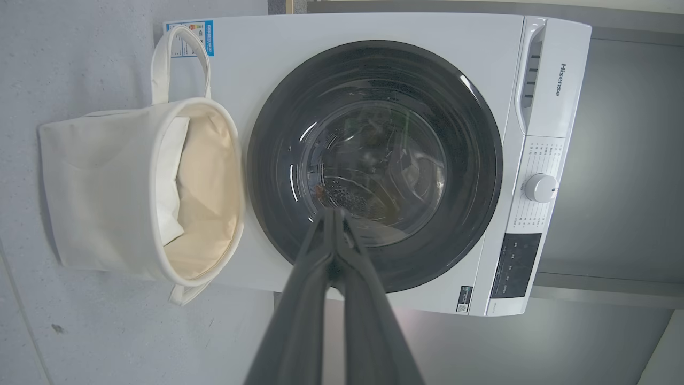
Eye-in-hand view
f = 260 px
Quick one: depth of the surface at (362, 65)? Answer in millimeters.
Around 450 millimeters.
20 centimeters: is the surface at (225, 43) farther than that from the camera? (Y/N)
Y
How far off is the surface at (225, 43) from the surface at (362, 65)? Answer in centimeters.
Approximately 25.9 centimeters.
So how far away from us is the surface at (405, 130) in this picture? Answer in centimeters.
Approximately 50.3 centimeters.
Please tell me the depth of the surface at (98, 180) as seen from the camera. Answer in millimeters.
That's 313 millimeters.
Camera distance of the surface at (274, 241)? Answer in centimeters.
Around 53.7 centimeters.
